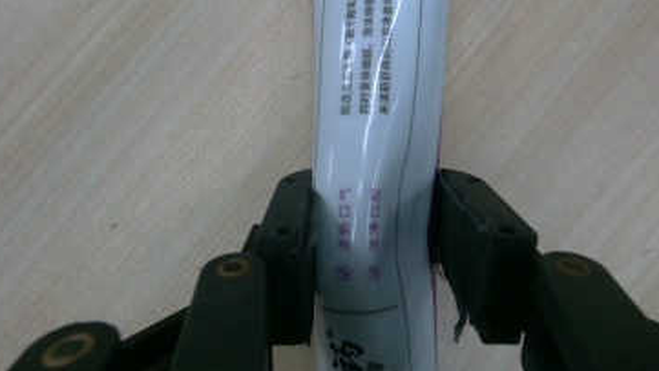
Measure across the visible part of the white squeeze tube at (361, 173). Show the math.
Physical span ~ 2.5 cm
Edge pixels: (314, 173), (433, 173)
Apparent span = 433 - 314 = 119 px
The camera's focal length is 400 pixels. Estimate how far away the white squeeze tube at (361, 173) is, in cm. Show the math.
Distance from the camera = focal length * physical span / apparent span = 400 * 2.5 / 119 = 8.4 cm
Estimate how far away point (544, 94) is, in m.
0.118
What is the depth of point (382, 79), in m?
0.077
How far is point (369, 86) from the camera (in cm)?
7.7
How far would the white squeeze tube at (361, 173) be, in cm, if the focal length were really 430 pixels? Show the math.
Distance from the camera = focal length * physical span / apparent span = 430 * 2.5 / 119 = 9.0 cm
